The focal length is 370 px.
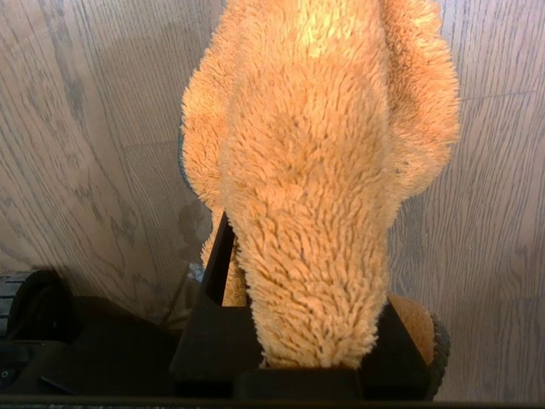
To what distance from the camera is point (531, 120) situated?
478 mm

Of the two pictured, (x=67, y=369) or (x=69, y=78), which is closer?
(x=67, y=369)

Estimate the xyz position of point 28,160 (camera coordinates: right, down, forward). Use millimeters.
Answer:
(-319, -58, 455)

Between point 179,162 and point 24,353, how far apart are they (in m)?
0.27

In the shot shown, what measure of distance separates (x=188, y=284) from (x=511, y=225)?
0.47 metres

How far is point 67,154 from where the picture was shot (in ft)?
1.49

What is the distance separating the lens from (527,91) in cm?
46.3

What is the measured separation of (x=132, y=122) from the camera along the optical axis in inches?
17.49

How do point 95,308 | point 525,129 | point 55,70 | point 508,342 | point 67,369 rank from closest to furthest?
1. point 67,369
2. point 55,70
3. point 525,129
4. point 95,308
5. point 508,342

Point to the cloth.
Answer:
[316,187]

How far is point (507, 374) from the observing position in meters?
0.65

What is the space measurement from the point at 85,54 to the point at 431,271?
1.810ft

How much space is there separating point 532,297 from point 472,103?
13.42 inches

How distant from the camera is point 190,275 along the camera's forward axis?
1.760ft

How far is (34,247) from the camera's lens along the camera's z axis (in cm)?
50.6

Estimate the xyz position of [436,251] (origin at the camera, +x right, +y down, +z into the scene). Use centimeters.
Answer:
(23.8, 6.8, 54.8)

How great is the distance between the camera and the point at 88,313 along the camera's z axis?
0.56 m

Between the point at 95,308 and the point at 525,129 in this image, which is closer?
the point at 525,129
